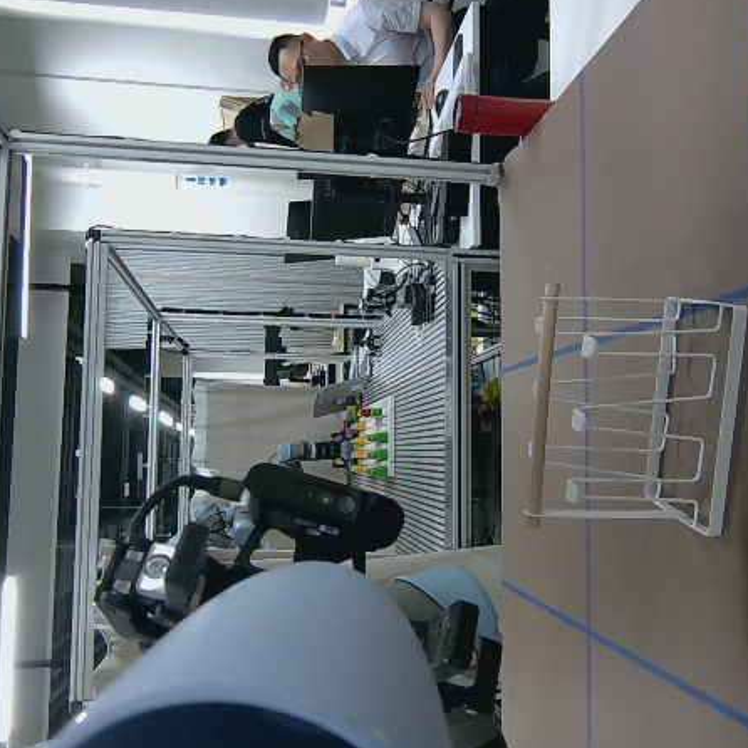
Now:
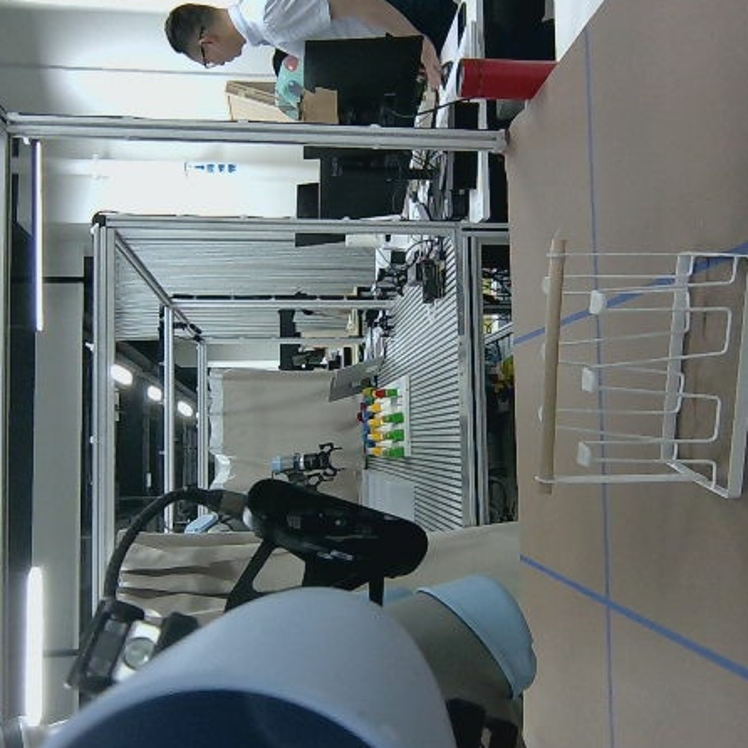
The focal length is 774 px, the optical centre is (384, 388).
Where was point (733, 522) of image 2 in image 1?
[713, 560]
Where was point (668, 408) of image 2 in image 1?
[652, 447]
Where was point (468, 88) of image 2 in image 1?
[465, 123]
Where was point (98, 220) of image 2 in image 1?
[92, 235]
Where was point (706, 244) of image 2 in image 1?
[693, 290]
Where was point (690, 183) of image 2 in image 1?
[679, 231]
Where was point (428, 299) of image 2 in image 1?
[416, 322]
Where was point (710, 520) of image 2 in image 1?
[690, 557]
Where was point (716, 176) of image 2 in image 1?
[705, 227]
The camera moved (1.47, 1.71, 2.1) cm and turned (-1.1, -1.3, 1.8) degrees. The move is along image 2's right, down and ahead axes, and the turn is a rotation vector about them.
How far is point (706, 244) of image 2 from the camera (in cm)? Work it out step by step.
In image 1: (693, 290)
Lens distortion: small
Without the rotation = (693, 290) rotated by (1.1, 1.3, -1.8) degrees = (711, 264)
Shift in y = 264 - 244 = 20 px
Pixels from centre = 264 - 388 = -124 px
Depth = (focal length * move down - pixels from centre * move ahead) / shift = (774 * 1.71 - (-124) * 2.1) / 20 = (1323.54 - (-260.4)) / 20 = 1583.94 / 20 = 79.2 cm
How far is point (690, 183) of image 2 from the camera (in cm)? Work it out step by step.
In image 1: (679, 231)
Lens distortion: small
Without the rotation = (679, 231) rotated by (1.1, 1.3, -1.8) degrees = (695, 204)
Shift in y = 204 - 183 = 21 px
Pixels from centre = 204 - 388 = -184 px
Depth = (focal length * move down - pixels from centre * move ahead) / shift = (774 * 1.71 - (-184) * 2.1) / 21 = (1323.54 - (-386.4)) / 21 = 1709.94 / 21 = 81.4 cm
